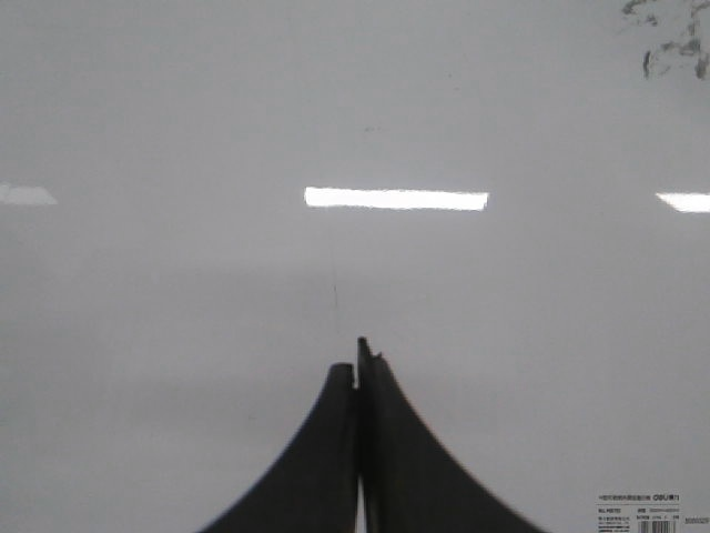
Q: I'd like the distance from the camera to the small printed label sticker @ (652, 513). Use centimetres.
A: 30.2 centimetres.
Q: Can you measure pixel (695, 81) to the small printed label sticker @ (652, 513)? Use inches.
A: 9.5 inches.
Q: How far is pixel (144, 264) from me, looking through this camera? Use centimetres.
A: 31.7 centimetres.
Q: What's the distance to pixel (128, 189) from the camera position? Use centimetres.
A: 31.6 centimetres.
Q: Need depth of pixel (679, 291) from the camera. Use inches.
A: 12.0 inches.
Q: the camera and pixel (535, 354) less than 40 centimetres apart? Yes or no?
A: Yes.
